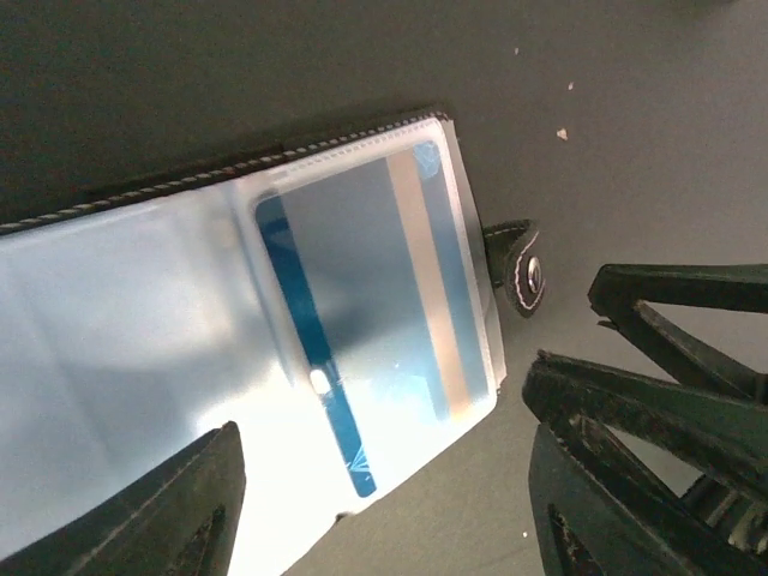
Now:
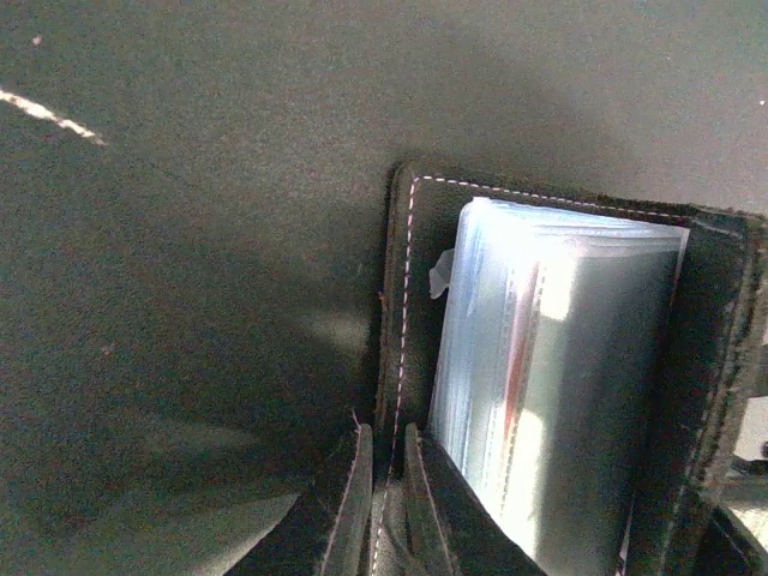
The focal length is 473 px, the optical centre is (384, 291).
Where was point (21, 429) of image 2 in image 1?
out of view
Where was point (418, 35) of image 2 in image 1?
out of view
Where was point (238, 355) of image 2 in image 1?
out of view
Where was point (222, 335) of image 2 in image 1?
out of view
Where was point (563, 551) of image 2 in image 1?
out of view
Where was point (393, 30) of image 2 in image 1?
out of view
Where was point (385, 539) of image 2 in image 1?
out of view
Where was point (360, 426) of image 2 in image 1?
on the gripper
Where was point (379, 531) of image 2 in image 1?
out of view
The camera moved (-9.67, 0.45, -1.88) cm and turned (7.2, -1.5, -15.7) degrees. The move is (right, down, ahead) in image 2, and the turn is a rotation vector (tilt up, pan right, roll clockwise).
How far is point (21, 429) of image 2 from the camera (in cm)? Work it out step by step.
In image 1: out of view, so can't triangulate
Depth by eye ≈ 6.6 cm
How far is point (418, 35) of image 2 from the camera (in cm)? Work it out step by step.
In image 1: out of view, so can't triangulate
Depth by eye ≈ 8.7 cm
